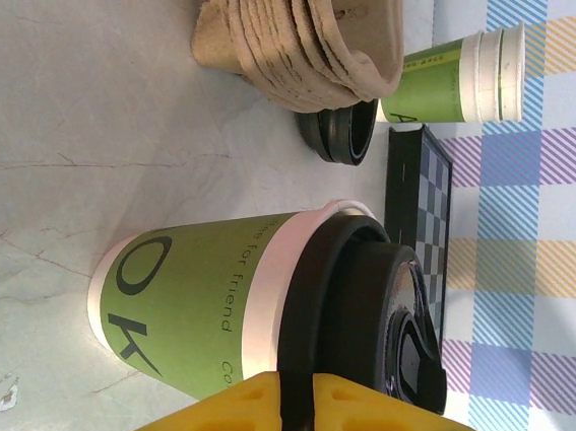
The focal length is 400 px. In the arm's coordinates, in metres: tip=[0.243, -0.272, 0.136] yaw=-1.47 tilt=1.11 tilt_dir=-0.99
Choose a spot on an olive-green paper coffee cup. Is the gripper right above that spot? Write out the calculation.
Olive-green paper coffee cup: pixel (185, 299)
Spot straight below the gripper: (25, 335)
Offset right in the image ≈ 0.012 m
Offset up in the image ≈ 0.017 m
Image right, in the arm's axes = (cos(yaw), sin(yaw)) = (cos(-1.47), sin(-1.47)) = (0.101, -0.995)
Image up, in the arm's axes = (-sin(yaw), cos(yaw)) = (0.995, 0.101)
Move = offset right × image right + offset up × image up = 0.012 × (0.101, -0.995) + 0.017 × (0.995, 0.101) = (0.018, -0.010) m
New position = tip + move = (0.243, -0.272) + (0.018, -0.010) = (0.261, -0.282) m
Distance to move = √(0.018² + (-0.010)²) = 0.021 m
Lined up (within 0.02 m)? 0.021 ≥ 0.02, so no
